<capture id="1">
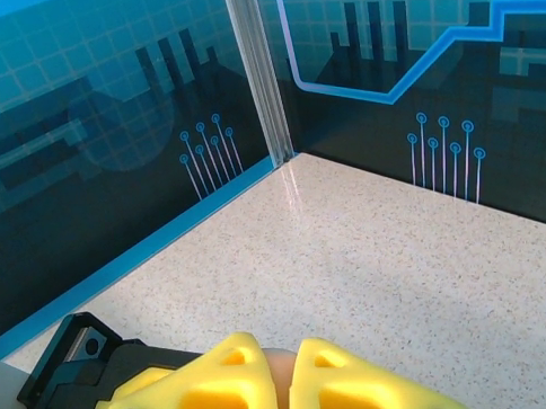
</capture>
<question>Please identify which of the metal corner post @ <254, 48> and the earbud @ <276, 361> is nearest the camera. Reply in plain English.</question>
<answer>Comparing the metal corner post @ <254, 48> with the earbud @ <276, 361>, the nearer to the camera is the earbud.</answer>
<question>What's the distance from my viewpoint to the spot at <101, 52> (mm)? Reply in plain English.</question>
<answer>The distance from the camera to the spot at <101, 52> is 679 millimeters.</answer>
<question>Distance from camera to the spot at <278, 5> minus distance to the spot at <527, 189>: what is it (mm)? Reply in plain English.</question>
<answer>The distance from the camera to the spot at <278, 5> exceeds that to the spot at <527, 189> by 164 millimeters.</answer>
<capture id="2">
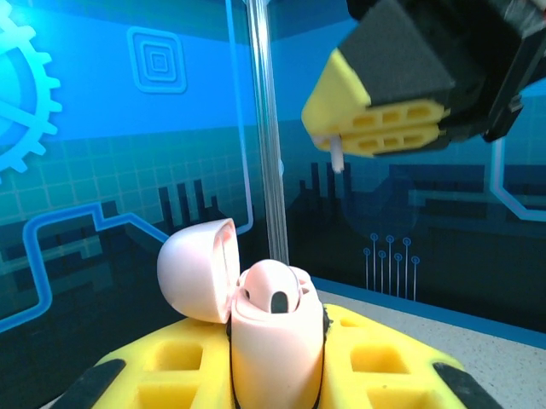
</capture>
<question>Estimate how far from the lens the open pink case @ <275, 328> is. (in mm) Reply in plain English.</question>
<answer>The distance between the lens and the open pink case @ <275, 328> is 63 millimeters.</answer>
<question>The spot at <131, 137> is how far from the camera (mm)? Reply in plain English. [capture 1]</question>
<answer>The distance between the camera and the spot at <131, 137> comes out to 752 millimeters.</answer>
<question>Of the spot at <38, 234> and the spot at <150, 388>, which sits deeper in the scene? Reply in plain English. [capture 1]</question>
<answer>Of the two, the spot at <38, 234> and the spot at <150, 388>, the farther is the spot at <38, 234>.</answer>
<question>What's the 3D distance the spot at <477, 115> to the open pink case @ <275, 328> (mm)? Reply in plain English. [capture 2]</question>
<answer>The spot at <477, 115> and the open pink case @ <275, 328> sit about 151 millimeters from each other.</answer>
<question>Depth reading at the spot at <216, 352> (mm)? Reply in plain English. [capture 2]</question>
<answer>The spot at <216, 352> has a depth from the camera of 64 millimeters.</answer>
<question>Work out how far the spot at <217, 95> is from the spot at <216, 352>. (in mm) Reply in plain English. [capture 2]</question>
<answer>The estimated distance from the spot at <216, 352> to the spot at <217, 95> is 748 millimeters.</answer>
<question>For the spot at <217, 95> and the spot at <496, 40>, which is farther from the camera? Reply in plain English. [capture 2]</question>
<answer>Of the two, the spot at <217, 95> and the spot at <496, 40>, the farther is the spot at <217, 95>.</answer>
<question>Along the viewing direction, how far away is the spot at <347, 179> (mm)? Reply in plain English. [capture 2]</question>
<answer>The distance between the camera and the spot at <347, 179> comes out to 767 millimeters.</answer>
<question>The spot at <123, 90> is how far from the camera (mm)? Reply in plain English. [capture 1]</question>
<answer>From the look of it, the spot at <123, 90> is 720 millimeters from the camera.</answer>
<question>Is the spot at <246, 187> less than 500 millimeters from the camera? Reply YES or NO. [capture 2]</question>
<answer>NO</answer>
